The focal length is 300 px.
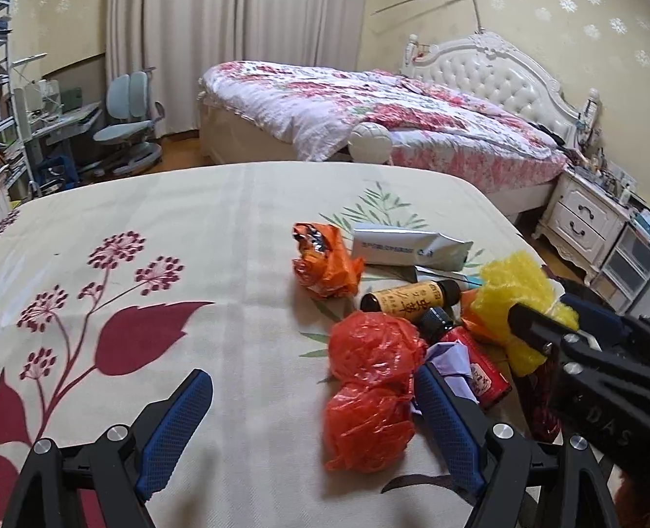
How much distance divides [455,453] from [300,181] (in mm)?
309

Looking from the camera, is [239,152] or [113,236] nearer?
[113,236]

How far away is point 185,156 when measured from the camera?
2.067 m

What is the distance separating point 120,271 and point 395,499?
24.2 centimetres

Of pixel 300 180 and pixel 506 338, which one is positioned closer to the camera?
pixel 506 338

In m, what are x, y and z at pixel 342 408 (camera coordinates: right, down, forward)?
(0.007, 0.054, 0.103)

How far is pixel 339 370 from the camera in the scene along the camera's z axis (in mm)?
122

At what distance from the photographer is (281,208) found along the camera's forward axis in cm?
28.2

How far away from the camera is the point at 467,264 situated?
24.9 centimetres

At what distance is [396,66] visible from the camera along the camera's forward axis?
2.644m

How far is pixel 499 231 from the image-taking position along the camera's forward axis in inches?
12.32

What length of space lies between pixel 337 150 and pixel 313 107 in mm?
156

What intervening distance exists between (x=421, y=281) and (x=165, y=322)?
6.91 inches

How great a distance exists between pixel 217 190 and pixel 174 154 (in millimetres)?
2264

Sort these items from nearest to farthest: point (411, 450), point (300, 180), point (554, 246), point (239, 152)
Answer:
point (411, 450) → point (300, 180) → point (239, 152) → point (554, 246)

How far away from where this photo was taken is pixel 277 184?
0.321m

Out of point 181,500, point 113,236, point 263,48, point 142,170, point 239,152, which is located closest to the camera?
point 181,500

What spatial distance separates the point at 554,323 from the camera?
0.108m

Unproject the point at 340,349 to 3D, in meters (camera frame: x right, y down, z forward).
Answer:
(0.007, 0.036, 0.124)

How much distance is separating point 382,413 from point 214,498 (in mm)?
84

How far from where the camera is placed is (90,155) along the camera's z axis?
1.860 m

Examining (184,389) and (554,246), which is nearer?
(184,389)

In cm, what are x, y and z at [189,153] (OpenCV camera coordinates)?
(-107.3, -91.4, 212.2)
